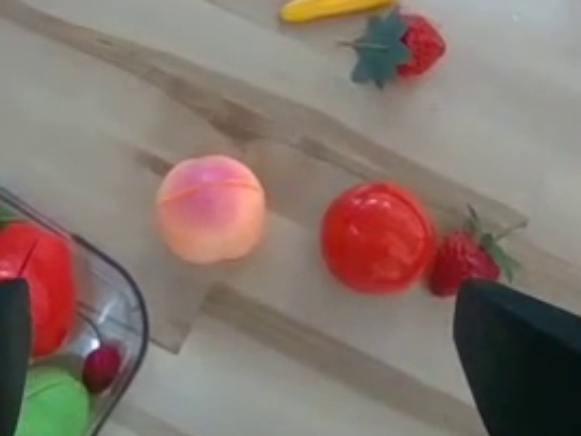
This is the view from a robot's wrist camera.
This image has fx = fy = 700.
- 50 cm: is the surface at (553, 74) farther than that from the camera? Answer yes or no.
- No
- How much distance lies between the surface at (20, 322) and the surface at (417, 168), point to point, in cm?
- I get 31.0 cm.
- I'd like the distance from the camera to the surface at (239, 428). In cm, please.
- Depth: 36.1 cm.
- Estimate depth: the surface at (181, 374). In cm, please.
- 36.0 cm.
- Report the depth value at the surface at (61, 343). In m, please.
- Maybe 0.354 m.
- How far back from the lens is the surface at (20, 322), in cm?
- Estimated at 9.3 cm.
